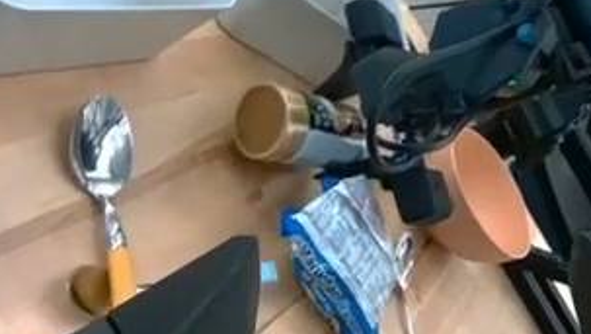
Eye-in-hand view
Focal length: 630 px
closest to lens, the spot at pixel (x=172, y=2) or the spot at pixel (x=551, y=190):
spot at pixel (x=172, y=2)
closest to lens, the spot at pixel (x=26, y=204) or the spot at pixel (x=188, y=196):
spot at pixel (x=26, y=204)
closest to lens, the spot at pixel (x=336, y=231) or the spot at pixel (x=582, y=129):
spot at pixel (x=336, y=231)
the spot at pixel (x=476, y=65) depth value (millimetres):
387
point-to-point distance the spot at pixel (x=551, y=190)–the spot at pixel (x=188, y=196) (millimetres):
1060
